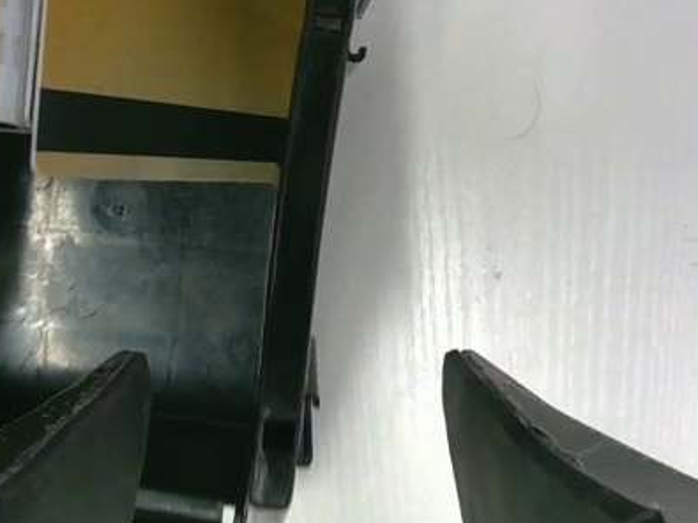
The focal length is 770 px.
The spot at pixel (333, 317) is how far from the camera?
Approximately 24.1 cm.
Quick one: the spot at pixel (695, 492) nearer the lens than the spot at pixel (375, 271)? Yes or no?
Yes.
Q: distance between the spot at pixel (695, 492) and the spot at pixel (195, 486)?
Approximately 16.6 cm.
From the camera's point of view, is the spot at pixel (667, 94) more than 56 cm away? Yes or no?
No.
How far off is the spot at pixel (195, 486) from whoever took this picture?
Approximately 22.0 cm.
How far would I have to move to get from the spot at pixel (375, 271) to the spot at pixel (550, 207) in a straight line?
Approximately 5.7 cm.
